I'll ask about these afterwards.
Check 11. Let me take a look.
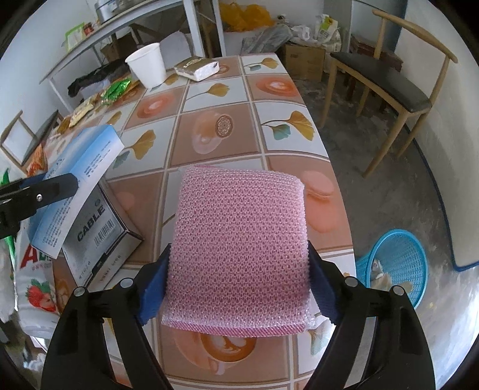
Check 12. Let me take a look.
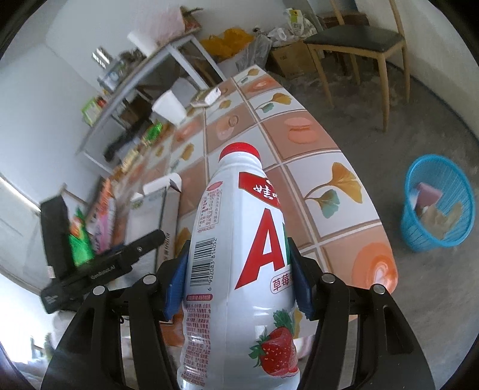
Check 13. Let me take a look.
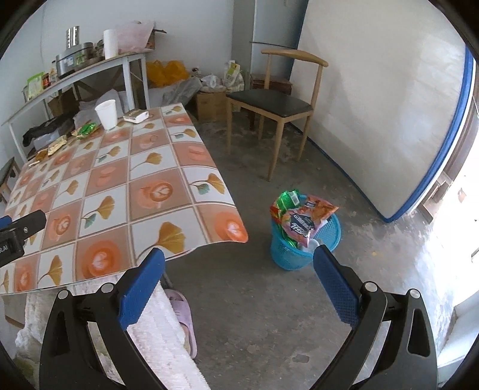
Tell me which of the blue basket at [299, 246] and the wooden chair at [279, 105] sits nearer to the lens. blue basket
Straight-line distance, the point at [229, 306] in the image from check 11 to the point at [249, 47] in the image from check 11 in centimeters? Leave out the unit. 144.7
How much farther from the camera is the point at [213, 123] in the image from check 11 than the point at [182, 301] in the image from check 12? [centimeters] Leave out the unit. 12.1
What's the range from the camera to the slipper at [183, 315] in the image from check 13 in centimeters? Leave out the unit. 50.5
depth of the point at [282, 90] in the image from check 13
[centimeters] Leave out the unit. 117.8
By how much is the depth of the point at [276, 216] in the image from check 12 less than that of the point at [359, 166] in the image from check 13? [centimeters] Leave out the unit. 90.4
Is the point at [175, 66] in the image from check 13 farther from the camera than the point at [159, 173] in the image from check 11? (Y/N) Y
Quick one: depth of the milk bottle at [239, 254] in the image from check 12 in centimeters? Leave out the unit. 8.1
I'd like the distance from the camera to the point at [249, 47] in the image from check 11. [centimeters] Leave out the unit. 98.7
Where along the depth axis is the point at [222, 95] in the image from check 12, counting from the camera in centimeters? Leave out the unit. 41.1
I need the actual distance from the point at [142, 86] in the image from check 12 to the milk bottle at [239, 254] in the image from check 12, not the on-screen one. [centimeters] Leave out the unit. 219.0
